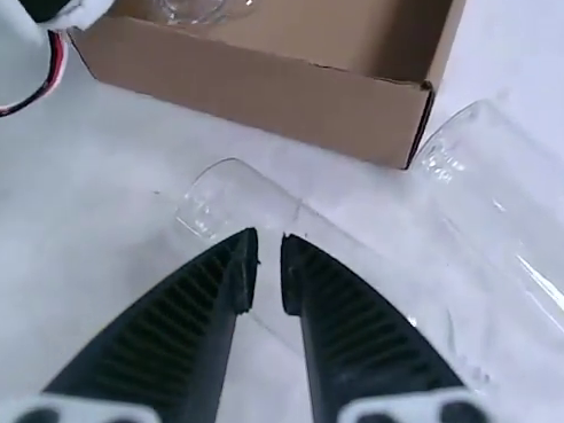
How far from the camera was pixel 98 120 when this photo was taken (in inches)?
9.55

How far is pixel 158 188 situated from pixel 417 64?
13.7 cm

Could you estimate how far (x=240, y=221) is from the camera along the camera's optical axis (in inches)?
8.48

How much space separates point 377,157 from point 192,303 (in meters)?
0.133

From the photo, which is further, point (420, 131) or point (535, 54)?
point (535, 54)

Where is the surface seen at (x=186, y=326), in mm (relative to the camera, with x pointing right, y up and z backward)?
(-19, -22, -102)

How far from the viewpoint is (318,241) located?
0.690 ft

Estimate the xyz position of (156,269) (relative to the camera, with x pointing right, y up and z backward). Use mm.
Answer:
(-50, -23, -206)

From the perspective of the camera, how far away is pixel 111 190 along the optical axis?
0.736 ft

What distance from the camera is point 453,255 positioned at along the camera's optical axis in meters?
0.206

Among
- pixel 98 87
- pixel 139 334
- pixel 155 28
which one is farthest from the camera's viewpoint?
pixel 98 87

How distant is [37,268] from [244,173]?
3.59 inches

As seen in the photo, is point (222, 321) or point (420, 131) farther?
point (420, 131)

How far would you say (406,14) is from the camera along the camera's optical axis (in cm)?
26.6

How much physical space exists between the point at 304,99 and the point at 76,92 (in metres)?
0.121

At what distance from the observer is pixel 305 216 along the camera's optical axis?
0.216 m

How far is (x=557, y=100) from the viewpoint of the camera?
0.792 ft

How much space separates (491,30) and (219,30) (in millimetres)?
142

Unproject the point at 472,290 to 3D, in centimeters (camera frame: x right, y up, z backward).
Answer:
(7.3, -3.0, -19.9)

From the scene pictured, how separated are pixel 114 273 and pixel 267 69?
0.327ft

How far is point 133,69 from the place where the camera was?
0.230 m

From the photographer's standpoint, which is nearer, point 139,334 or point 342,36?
point 139,334

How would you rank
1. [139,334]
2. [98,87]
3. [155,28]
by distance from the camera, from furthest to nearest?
[98,87] > [155,28] > [139,334]
